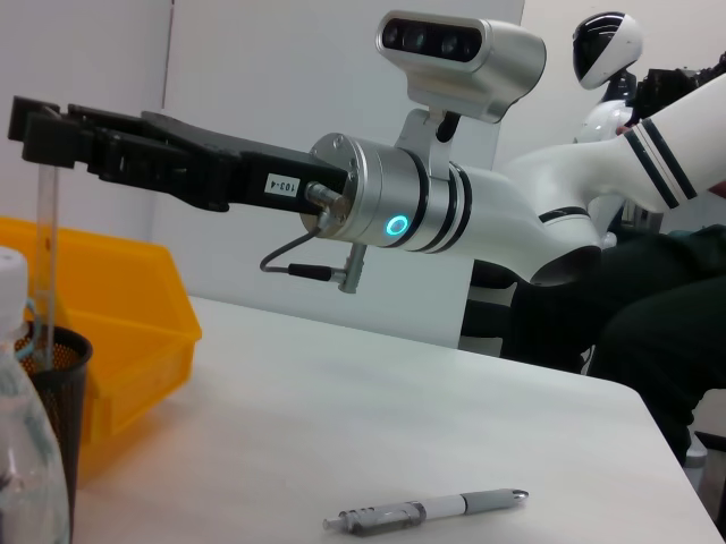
pixel (349, 90) further than 10 in from cam
[A] Yes [B] No
Answer: A
how far between pixel (598, 113) and pixel (524, 305)
[A] 34.4 in [B] 60.3 in
Answer: A
Give me the depth of pixel (352, 339).
[A] 63.0 in [B] 30.7 in
Answer: B
Does the camera see pixel (381, 59) at a greater distance than pixel (598, 113)?
[A] No [B] Yes
Answer: A
